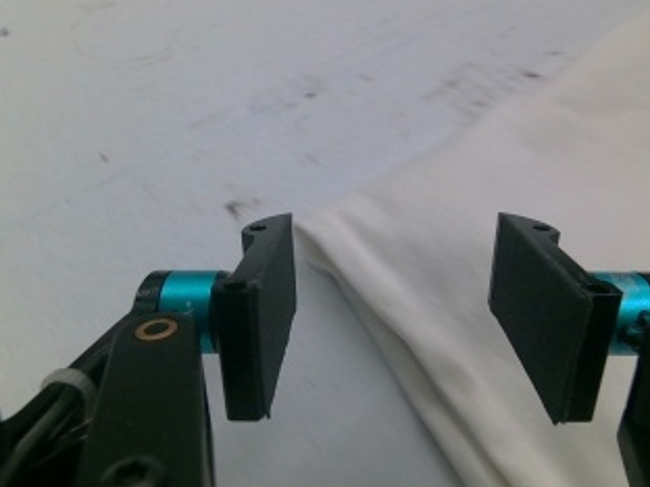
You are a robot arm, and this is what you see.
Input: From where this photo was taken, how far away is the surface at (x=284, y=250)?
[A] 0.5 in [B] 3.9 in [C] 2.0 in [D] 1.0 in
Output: B
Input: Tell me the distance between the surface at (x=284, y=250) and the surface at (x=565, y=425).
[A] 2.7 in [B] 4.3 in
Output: B
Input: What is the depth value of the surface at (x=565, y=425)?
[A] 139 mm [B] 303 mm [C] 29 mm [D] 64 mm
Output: A
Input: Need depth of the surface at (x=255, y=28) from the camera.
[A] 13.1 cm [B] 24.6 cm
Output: B
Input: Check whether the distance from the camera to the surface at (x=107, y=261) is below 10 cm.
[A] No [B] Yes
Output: A
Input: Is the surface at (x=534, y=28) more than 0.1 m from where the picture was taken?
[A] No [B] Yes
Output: B
